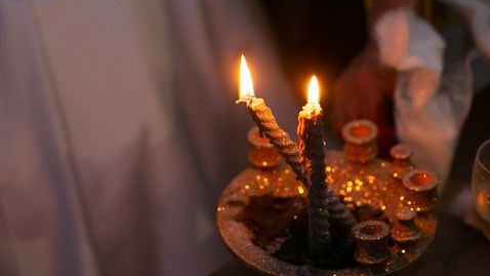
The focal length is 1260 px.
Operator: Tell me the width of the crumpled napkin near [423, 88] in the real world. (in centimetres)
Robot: 7.1 cm.
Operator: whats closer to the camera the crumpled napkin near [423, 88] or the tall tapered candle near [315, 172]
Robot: The tall tapered candle.
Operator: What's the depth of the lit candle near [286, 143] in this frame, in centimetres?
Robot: 87.4 cm.
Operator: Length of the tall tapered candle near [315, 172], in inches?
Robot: 5.0 in.
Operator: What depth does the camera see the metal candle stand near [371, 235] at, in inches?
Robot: 35.2 in.
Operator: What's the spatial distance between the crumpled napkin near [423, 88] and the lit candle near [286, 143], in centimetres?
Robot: 29.2 cm.
